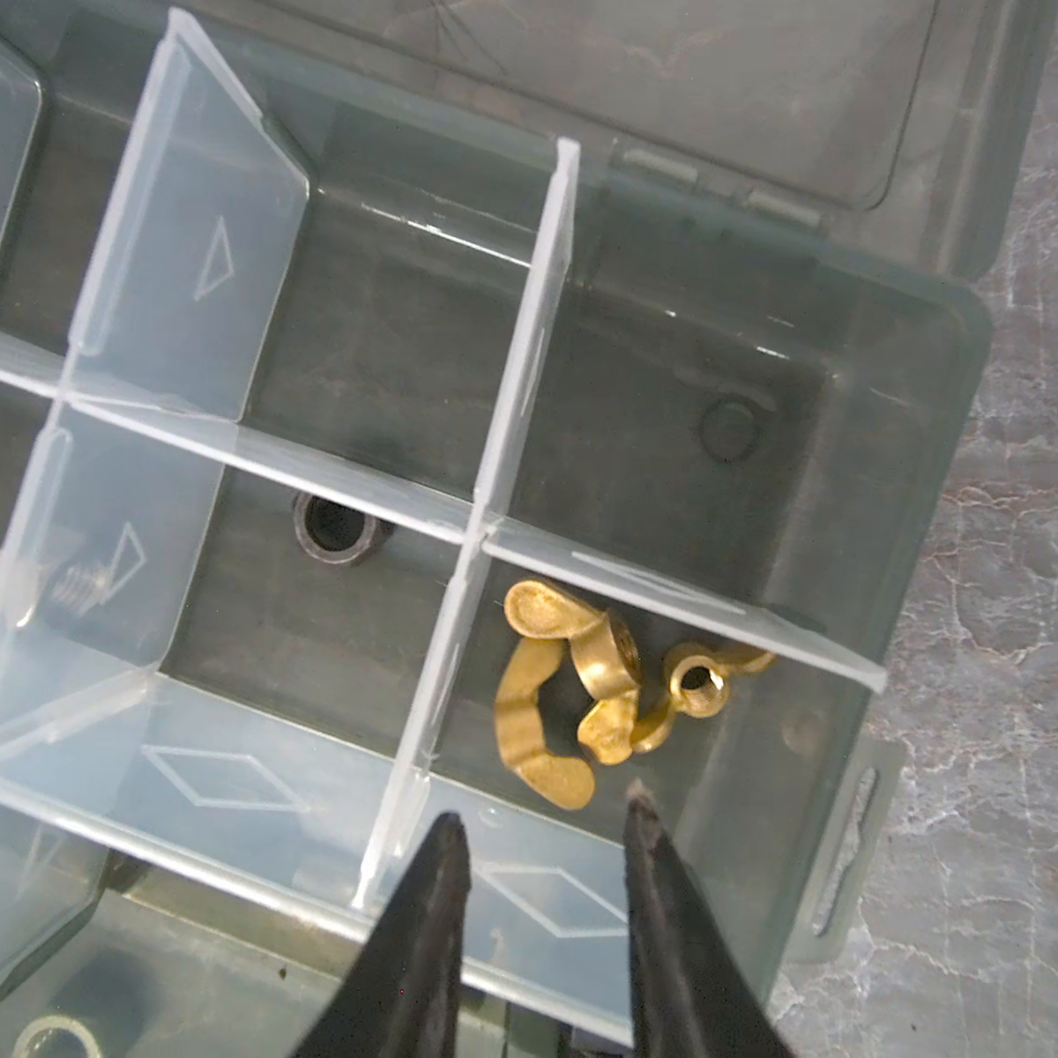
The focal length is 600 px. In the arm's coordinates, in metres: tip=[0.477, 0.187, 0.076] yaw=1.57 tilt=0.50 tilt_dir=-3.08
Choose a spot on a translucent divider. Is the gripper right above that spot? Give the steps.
Translucent divider: pixel (414, 739)
Spot straight below the gripper: (554, 745)
Error right in the image ~ -0.024 m
Error up in the image ~ 0.017 m
Image right, in the arm's axes = (cos(yaw), sin(yaw)) = (cos(1.57), sin(1.57)) = (0.001, 1.000)
Image up, in the arm's axes = (-sin(yaw), cos(yaw)) = (-1.000, 0.001)
Move = error right * image right + error up * image up = -0.024 * (0.001, 1.000) + 0.017 * (-1.000, 0.001) = (-0.017, -0.024) m
Target = tip + move = (0.477, 0.187) + (-0.017, -0.024) = (0.460, 0.163) m
Distance to move = sqrt((-0.017)**2 + (-0.024)**2) = 0.029 m
Lined up (within 0.02 m)? 0.029 >= 0.02, so no
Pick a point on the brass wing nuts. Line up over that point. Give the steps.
Brass wing nuts: pixel (607, 664)
Spot straight below the gripper: (554, 745)
Error right in the image ~ 0.013 m
Error up in the image ~ 0.021 m
Image right, in the arm's axes = (cos(yaw), sin(yaw)) = (cos(1.57), sin(1.57)) = (0.001, 1.000)
Image up, in the arm's axes = (-sin(yaw), cos(yaw)) = (-1.000, 0.001)
Move = error right * image right + error up * image up = 0.013 * (0.001, 1.000) + 0.021 * (-1.000, 0.001) = (-0.021, 0.013) m
Target = tip + move = (0.477, 0.187) + (-0.021, 0.013) = (0.456, 0.200) m
Distance to move = sqrt((-0.021)**2 + 0.013**2) = 0.025 m
Already lined up (within 0.02 m)? 0.025 >= 0.02, so no
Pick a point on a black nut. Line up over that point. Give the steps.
Black nut: pixel (326, 531)
Spot straight below the gripper: (554, 745)
Error right in the image ~ -0.058 m
Error up in the image ~ 0.049 m
Image right, in the arm's axes = (cos(yaw), sin(yaw)) = (cos(1.57), sin(1.57)) = (0.001, 1.000)
Image up, in the arm's axes = (-sin(yaw), cos(yaw)) = (-1.000, 0.001)
Move = error right * image right + error up * image up = -0.058 * (0.001, 1.000) + 0.049 * (-1.000, 0.001) = (-0.049, -0.058) m
Target = tip + move = (0.477, 0.187) + (-0.049, -0.058) = (0.428, 0.129) m
Distance to move = sqrt((-0.049)**2 + (-0.058)**2) = 0.076 m
Already lined up (within 0.02 m)? 0.076 >= 0.02, so no
